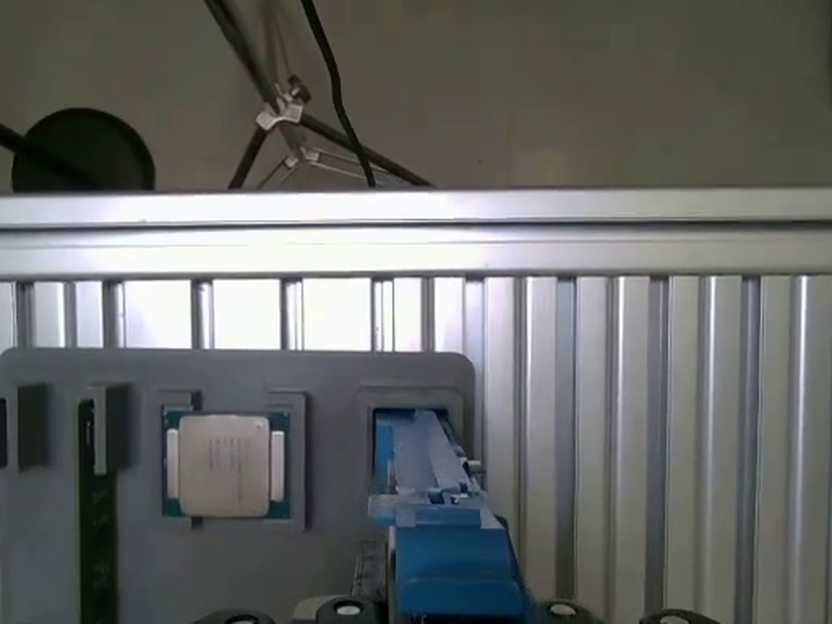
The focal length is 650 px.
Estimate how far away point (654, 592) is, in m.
0.284
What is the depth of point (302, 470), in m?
0.265
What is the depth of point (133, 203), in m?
0.280
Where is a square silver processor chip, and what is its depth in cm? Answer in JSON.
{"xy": [223, 449], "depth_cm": 26.2}
